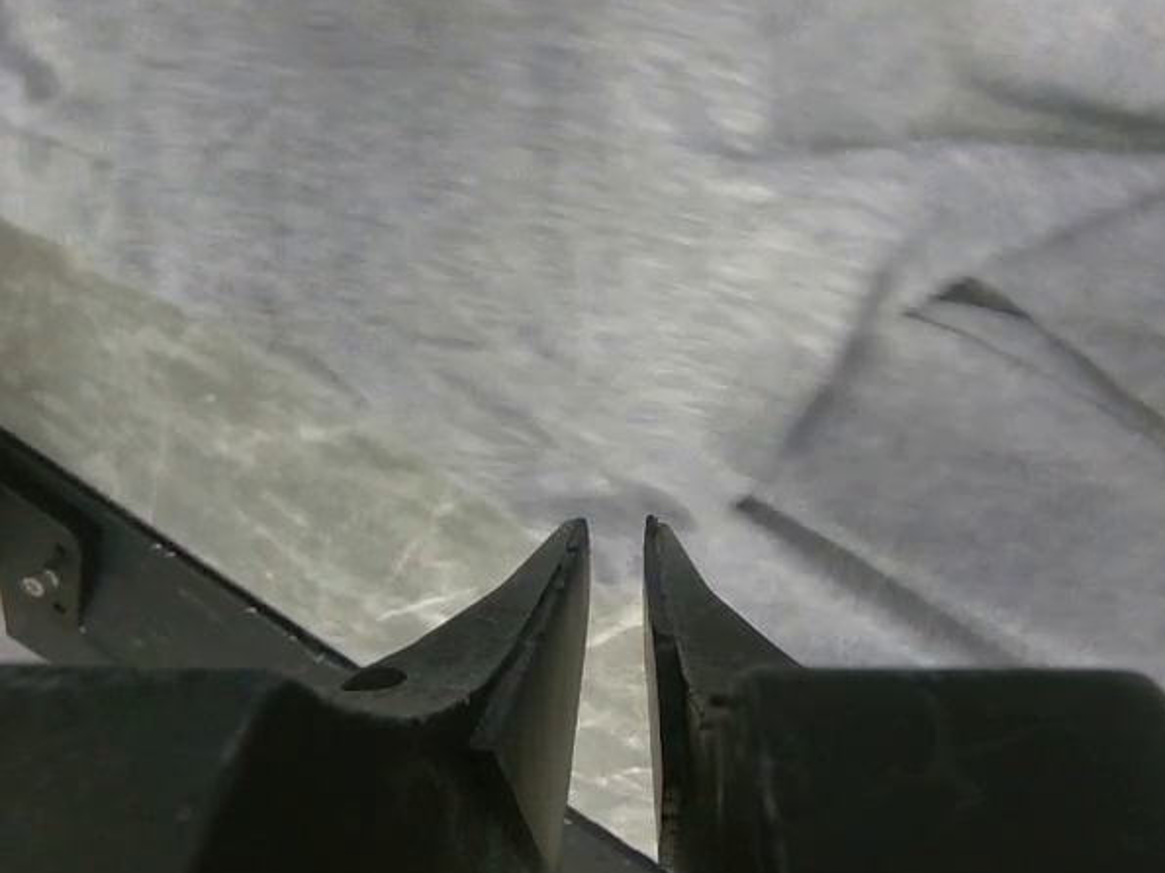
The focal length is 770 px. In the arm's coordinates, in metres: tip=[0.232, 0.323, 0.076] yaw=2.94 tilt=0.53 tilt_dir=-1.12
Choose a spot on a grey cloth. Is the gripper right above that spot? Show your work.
Grey cloth: pixel (580, 228)
Where the gripper would land: (706, 414)
Error right in the picture ~ -0.033 m
Error up in the picture ~ 0.046 m
Picture right, in the arm's axes = (cos(yaw), sin(yaw)) = (cos(2.94), sin(2.94)) = (-0.980, 0.200)
Picture up, in the arm's axes = (-sin(yaw), cos(yaw)) = (-0.200, -0.980)
Move = error right * picture right + error up * picture up = -0.033 * (-0.980, 0.200) + 0.046 * (-0.200, -0.980) = (0.023, -0.052) m
Target = tip + move = (0.232, 0.323) + (0.023, -0.052) = (0.255, 0.271) m
Distance to move = sqrt(0.023**2 + (-0.052)**2) = 0.057 m
Lined up (within 0.02 m)? 0.057 >= 0.02, so no
